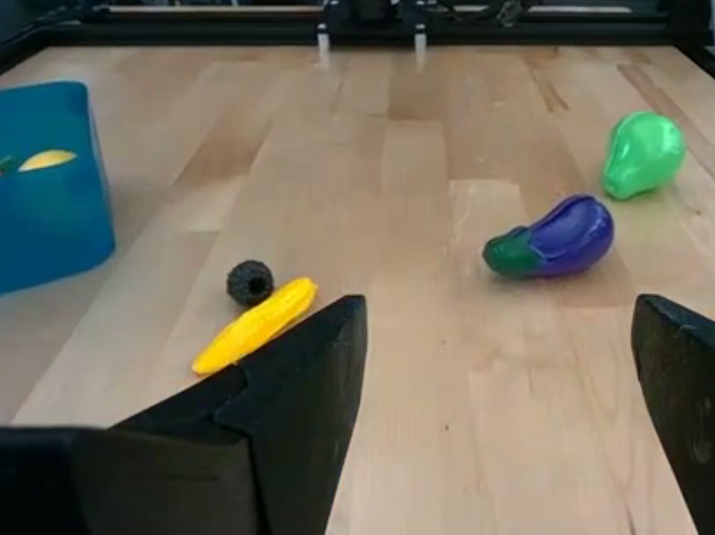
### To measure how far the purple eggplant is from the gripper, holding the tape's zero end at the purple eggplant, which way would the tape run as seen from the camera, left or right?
Left

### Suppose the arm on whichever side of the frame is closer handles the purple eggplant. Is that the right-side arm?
Yes

